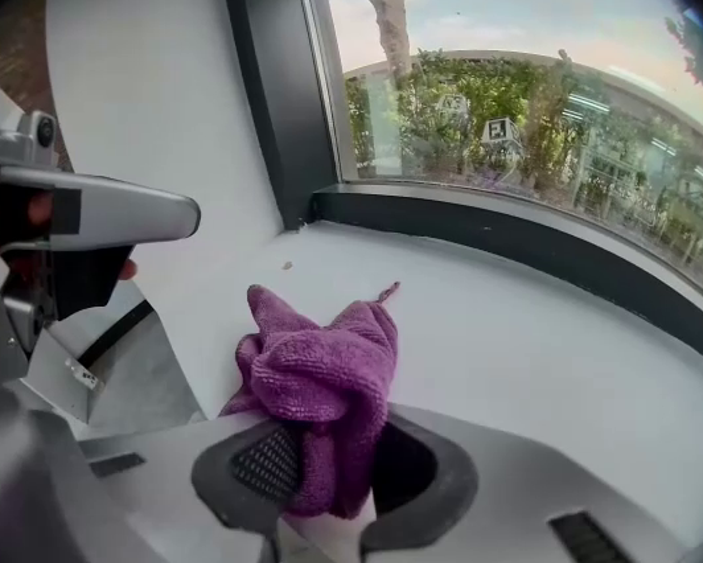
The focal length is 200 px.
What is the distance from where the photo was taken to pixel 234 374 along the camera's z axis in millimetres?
134

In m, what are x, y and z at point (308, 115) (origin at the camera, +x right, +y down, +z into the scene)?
(-0.065, -0.268, 0.270)

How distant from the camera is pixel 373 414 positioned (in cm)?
6.9

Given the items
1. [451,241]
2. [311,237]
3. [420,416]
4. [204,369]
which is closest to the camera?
[420,416]

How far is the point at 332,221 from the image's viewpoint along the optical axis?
1.120 feet

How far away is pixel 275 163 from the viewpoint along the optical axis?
10.67 inches

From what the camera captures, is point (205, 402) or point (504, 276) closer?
point (205, 402)

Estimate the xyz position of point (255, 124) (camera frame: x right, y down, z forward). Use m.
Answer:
(-0.140, -0.241, 0.245)

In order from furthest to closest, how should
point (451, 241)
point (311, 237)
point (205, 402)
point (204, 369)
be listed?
point (311, 237) → point (451, 241) → point (204, 369) → point (205, 402)

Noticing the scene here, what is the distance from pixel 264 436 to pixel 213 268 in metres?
0.29

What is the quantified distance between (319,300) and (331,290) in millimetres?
18

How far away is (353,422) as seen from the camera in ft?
0.23

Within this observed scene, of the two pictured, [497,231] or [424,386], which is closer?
[424,386]

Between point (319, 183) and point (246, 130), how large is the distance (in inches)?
5.73

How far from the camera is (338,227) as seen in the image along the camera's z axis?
32.1 centimetres

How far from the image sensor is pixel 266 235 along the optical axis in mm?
328

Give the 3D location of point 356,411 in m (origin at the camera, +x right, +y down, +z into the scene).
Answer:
(0.002, 0.052, 0.070)

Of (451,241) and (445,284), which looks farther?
(451,241)

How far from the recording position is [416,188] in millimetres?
279

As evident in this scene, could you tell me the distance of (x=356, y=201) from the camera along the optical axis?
0.957 feet

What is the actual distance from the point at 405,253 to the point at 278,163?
0.23 meters

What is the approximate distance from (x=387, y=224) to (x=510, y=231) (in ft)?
0.51

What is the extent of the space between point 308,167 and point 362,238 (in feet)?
0.51
